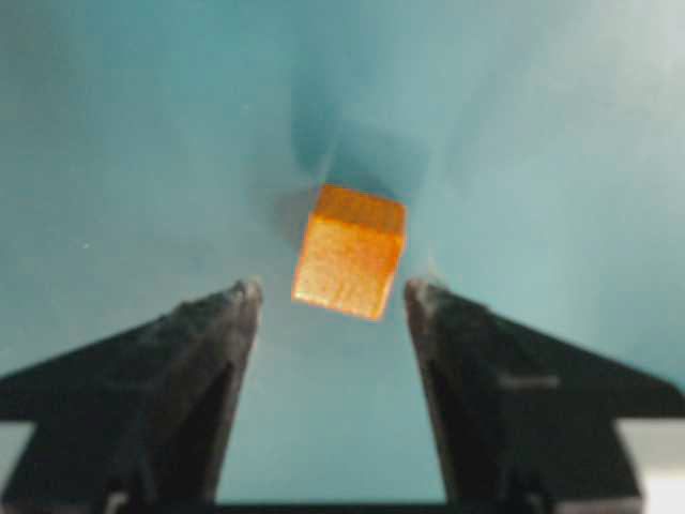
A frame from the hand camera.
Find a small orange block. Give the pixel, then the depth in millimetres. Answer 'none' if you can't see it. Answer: (x=349, y=252), 180 mm
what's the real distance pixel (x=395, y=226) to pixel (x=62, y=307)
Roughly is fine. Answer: roughly 116 mm
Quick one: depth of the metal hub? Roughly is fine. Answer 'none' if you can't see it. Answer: none
